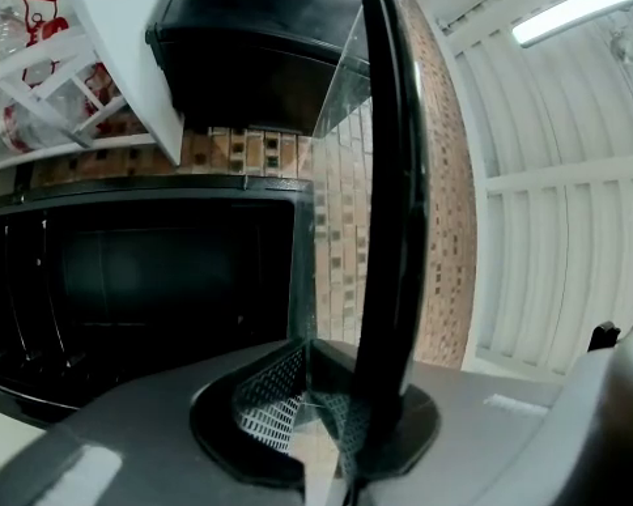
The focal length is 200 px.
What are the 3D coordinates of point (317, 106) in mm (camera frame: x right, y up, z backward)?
(5, 367, -424)

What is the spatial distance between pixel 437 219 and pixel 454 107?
0.906 m

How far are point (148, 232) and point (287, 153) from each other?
49.2 centimetres

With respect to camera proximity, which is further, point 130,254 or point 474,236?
point 474,236

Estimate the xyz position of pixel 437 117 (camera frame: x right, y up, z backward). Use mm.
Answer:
(741, 817, -947)

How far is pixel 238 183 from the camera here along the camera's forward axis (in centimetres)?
24.7

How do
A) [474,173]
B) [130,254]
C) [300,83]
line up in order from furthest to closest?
[474,173], [130,254], [300,83]

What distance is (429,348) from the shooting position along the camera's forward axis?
1.016m

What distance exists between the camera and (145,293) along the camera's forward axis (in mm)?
428

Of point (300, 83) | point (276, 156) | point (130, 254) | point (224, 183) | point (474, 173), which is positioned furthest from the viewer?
point (474, 173)

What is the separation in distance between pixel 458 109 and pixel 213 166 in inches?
64.76

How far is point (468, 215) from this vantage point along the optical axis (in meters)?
1.100

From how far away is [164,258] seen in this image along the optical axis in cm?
44.5

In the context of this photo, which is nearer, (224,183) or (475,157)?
(224,183)

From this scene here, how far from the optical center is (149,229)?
0.424 meters

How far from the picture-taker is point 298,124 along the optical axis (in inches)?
20.47

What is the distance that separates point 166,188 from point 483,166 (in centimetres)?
187.0

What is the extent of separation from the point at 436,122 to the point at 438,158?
246mm

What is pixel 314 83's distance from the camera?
0.331 m

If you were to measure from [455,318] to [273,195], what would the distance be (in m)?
1.373

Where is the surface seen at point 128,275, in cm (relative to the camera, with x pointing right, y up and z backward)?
(-50.7, -6.4, -40.7)

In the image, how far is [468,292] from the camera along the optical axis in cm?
115.5

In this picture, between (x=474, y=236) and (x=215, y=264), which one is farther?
(x=474, y=236)
